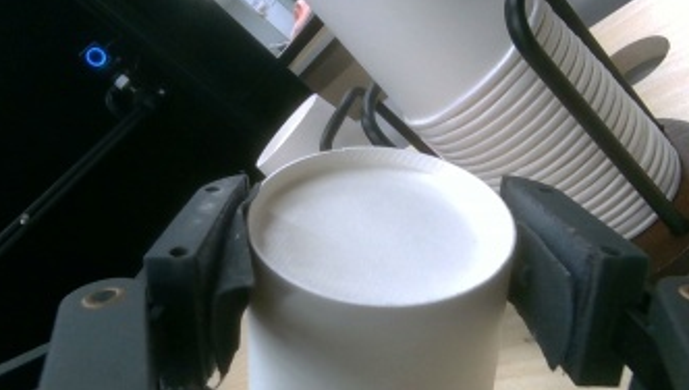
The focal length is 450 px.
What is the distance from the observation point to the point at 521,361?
0.707ft

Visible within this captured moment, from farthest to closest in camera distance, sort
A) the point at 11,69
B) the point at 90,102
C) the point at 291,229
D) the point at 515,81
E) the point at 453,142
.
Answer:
the point at 90,102, the point at 11,69, the point at 453,142, the point at 515,81, the point at 291,229

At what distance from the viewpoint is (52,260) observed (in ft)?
3.947

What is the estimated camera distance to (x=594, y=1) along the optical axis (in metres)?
1.614

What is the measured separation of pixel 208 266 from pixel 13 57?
57.87 inches

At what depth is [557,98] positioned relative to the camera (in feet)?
0.555

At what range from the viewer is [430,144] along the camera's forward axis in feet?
0.659

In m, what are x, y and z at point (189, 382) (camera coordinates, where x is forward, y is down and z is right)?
(0.072, 0.030, -0.025)

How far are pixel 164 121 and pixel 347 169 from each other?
1.511m

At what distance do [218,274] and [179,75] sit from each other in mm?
1414

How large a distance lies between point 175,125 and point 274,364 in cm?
154.0

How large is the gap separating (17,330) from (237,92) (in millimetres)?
885

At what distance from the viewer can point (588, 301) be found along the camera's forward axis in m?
0.071

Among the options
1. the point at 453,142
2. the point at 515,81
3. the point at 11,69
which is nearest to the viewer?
the point at 515,81

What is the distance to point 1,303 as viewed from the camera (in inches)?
42.76

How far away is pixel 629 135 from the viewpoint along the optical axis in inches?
7.17

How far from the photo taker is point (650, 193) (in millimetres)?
173

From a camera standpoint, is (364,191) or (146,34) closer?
(364,191)

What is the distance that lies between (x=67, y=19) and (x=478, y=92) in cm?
144.4

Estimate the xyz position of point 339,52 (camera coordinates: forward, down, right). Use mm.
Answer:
(1860, -595, -22)

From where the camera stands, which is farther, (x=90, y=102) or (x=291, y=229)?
(x=90, y=102)

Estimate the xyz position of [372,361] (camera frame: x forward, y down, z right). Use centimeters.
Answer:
(7.6, 2.7, 0.5)

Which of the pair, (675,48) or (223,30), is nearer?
(675,48)
